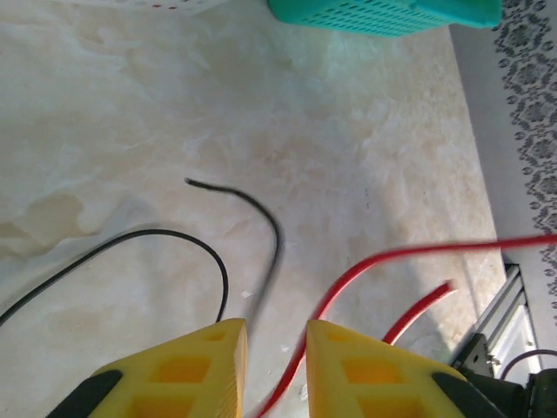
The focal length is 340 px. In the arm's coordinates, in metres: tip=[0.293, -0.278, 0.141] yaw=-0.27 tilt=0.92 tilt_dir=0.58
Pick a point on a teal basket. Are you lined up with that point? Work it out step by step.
Teal basket: pixel (384, 17)
Going straight down, the gripper lands at: (124, 305)
Error right in the picture ≈ 0.177 m
Error up in the picture ≈ 0.238 m
Picture right, in the arm's axes = (cos(yaw), sin(yaw)) = (cos(-0.27), sin(-0.27)) = (0.964, -0.267)
Picture up, in the arm's axes = (-sin(yaw), cos(yaw)) = (0.267, 0.964)
Move = error right * picture right + error up * picture up = 0.177 * (0.964, -0.267) + 0.238 * (0.267, 0.964) = (0.234, 0.182) m
Target = tip + move = (0.293, -0.278) + (0.234, 0.182) = (0.527, -0.096) m
Length of the move = sqrt(0.234^2 + 0.182^2) = 0.296 m
Lined up (within 0.02 m)? 0.296 >= 0.02, so no
